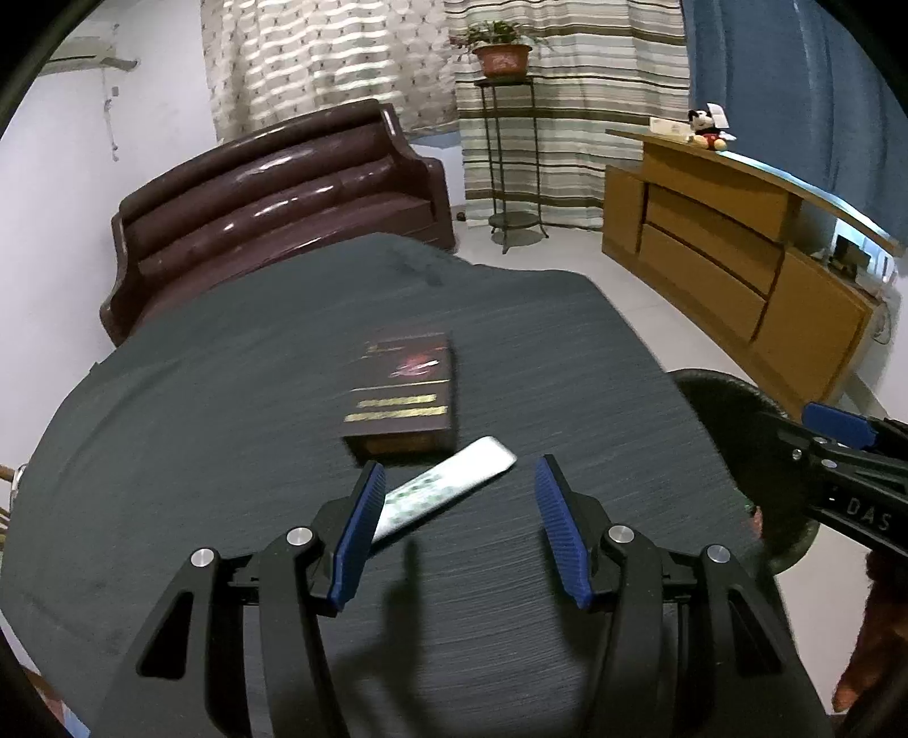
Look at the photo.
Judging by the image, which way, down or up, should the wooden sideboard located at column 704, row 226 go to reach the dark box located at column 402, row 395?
Down.
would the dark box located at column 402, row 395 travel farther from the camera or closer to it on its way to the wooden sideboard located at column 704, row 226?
Farther.
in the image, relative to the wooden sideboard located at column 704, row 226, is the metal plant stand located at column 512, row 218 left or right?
Left.
